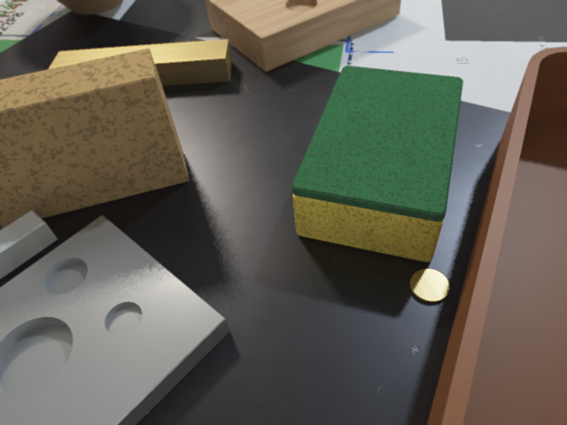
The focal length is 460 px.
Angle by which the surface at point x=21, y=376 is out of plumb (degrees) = 90
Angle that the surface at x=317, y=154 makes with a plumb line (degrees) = 90
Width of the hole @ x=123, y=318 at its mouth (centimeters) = 1.7
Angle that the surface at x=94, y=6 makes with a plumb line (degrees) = 37
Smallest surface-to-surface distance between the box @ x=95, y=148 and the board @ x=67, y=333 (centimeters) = 2.2
